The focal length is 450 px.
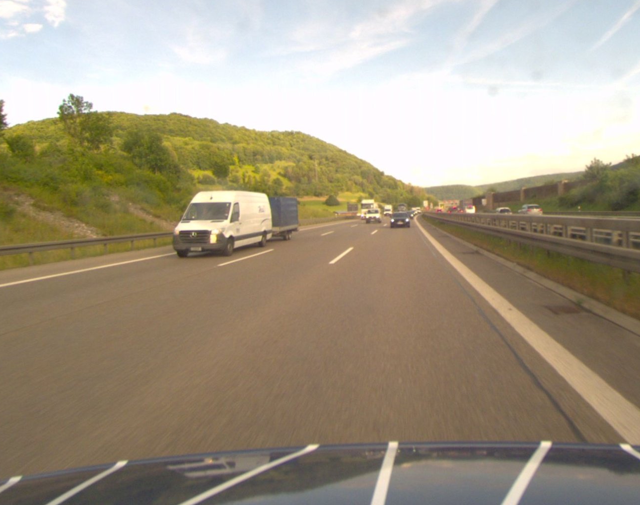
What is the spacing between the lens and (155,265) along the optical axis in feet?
54.3

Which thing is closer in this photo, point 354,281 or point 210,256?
point 354,281

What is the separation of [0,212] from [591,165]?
7350cm

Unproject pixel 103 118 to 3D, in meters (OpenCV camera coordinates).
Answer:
(-30.07, -19.52, 69.92)

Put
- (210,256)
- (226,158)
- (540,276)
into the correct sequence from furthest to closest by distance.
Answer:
(226,158) > (210,256) > (540,276)

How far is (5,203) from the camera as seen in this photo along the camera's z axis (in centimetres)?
2552

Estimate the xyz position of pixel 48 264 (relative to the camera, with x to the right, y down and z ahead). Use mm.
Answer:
(-10444, 345, 20249)

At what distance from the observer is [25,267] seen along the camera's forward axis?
1917cm

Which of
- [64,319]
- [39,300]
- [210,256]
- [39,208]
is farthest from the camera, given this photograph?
[39,208]

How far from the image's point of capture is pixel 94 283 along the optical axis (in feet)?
42.6

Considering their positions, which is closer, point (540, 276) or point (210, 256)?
point (540, 276)

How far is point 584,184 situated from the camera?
215ft

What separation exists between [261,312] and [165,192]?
40.2 m

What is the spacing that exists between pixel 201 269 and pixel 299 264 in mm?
2954

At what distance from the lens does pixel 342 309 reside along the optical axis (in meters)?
7.90

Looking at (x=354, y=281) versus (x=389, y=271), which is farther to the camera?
(x=389, y=271)

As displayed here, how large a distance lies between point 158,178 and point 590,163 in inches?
2487

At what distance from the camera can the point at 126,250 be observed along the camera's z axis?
78.8 ft

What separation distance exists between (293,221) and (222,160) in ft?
139

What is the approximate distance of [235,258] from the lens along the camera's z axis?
18.2 metres

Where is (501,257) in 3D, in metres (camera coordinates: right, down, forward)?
(5.49, 0.14, 12.80)

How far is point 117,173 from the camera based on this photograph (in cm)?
4578

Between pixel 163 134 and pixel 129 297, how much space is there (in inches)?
1867
